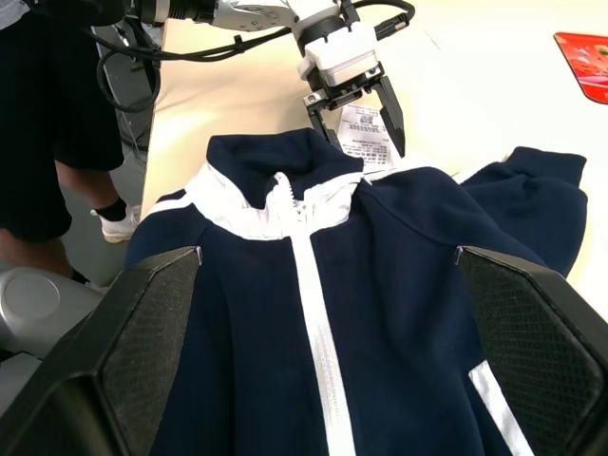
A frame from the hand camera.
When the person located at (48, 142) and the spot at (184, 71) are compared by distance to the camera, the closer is the spot at (184, 71).
